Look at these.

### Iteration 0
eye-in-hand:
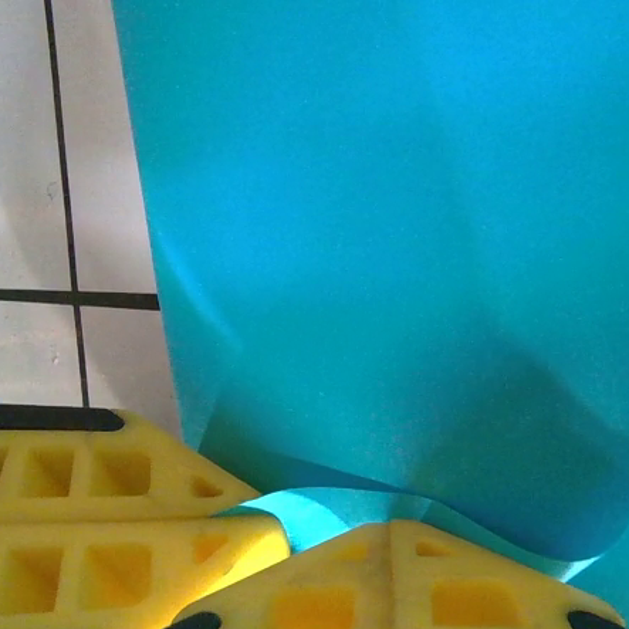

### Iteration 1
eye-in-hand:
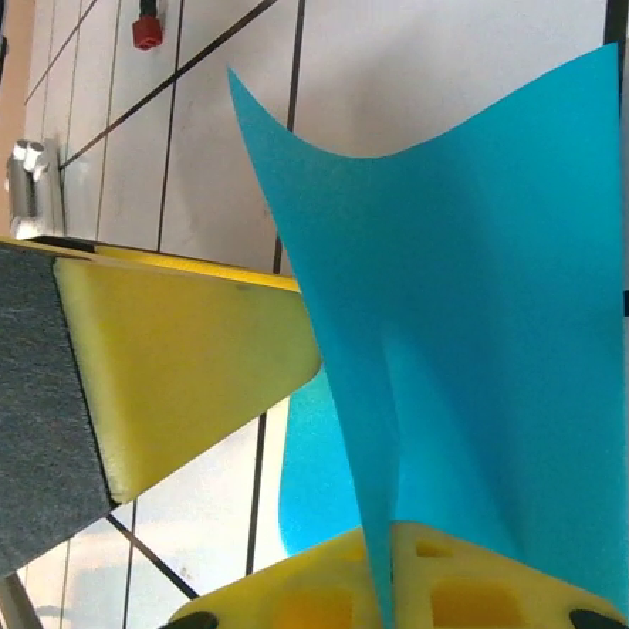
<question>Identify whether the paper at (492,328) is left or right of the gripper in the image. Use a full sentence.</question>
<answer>In the photo, the paper at (492,328) is found to the right of the gripper.</answer>
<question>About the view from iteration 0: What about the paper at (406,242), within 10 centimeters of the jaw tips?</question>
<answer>Yes</answer>
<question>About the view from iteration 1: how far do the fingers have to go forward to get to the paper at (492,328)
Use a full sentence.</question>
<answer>Ignoring sideways offset, the paper at (492,328) is ahead of the fingertips along the tool axis by 2.4 centimeters.</answer>
